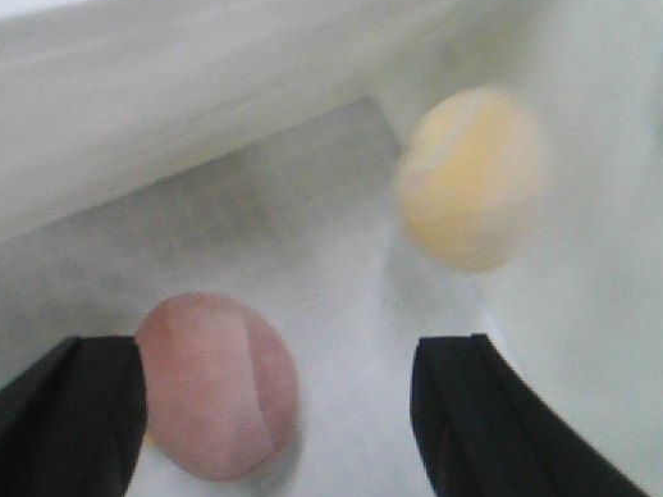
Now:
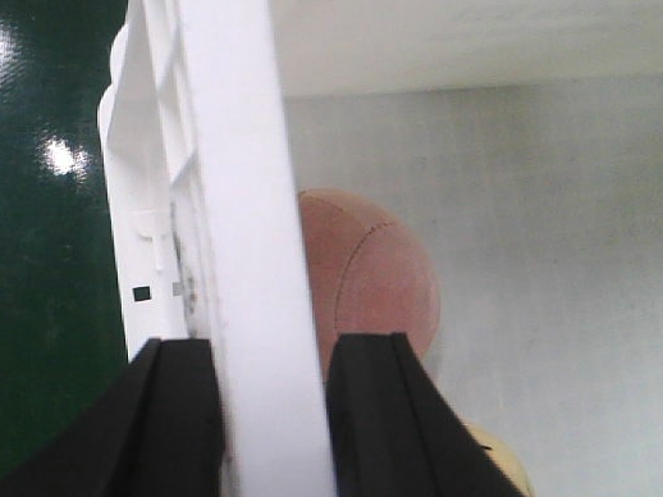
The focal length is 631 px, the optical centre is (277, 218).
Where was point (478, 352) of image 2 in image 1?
[317, 415]
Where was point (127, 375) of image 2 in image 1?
on the gripper
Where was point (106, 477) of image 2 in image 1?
on the gripper
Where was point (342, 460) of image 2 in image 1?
on the gripper
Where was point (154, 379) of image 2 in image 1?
on the gripper
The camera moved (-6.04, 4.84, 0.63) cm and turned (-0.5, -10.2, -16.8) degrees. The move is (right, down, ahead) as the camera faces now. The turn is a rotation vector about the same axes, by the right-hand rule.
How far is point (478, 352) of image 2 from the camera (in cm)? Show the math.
In image 1: (317, 415)
Lens distortion: small
Without the rotation = (317, 415) rotated by (0.5, 10.2, 16.8) degrees = (371, 432)
Shift in x = 371 - 478 = -107 px
Pixels from centre = 371 - 277 = 94 px
Depth = (focal length * move right - pixels from centre * move ahead) / shift = (631 * (-6.04) - 94 * 0.63) / (-107) = (-3811.24 - 59.22) / (-107) = -3870.46 / (-107) = 36.2 cm
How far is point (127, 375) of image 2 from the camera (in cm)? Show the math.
In image 1: it moves with the camera, so can't triangulate
Estimated depth ≈ 9.9 cm
